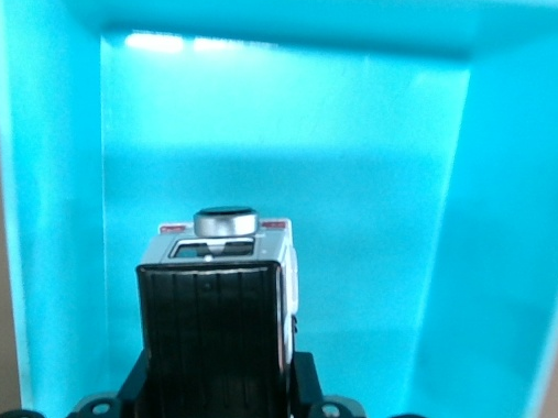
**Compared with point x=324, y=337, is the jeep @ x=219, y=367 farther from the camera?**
no

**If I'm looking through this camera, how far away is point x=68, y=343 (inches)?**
The depth is 8.3 in.

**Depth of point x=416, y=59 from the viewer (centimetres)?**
The camera is 26.1 cm from point x=416, y=59.

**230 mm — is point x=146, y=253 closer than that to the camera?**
yes

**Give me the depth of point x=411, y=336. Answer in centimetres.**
Maybe 30.7 cm.

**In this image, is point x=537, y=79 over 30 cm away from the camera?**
no

